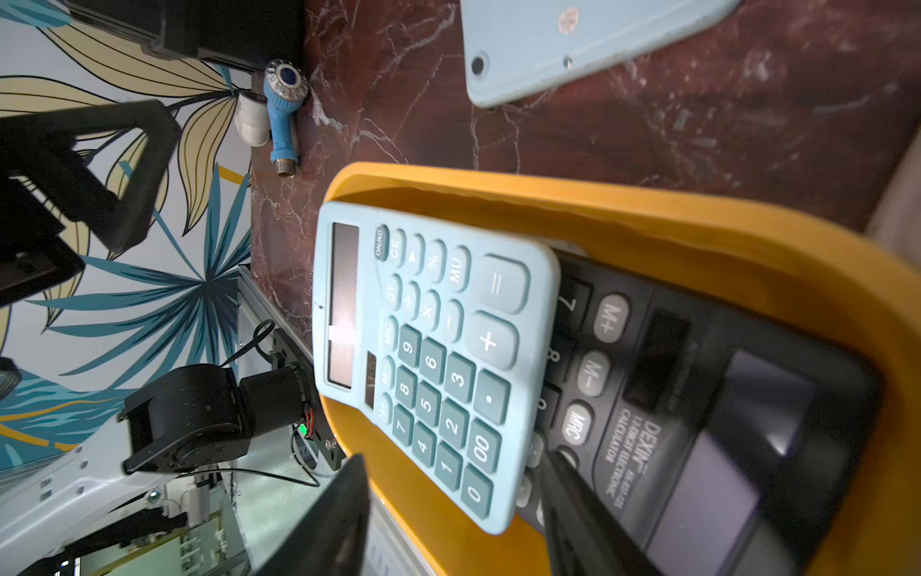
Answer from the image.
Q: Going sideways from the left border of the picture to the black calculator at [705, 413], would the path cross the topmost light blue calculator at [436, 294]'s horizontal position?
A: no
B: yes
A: B
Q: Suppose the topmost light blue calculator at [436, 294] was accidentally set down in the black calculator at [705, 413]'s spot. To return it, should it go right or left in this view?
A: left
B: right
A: A
